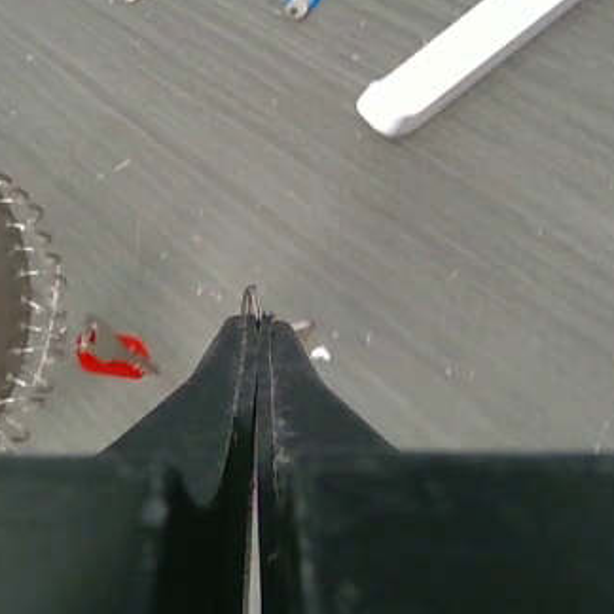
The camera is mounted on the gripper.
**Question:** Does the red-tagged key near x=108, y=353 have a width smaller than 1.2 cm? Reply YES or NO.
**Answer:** NO

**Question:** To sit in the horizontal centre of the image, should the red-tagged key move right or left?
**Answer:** right

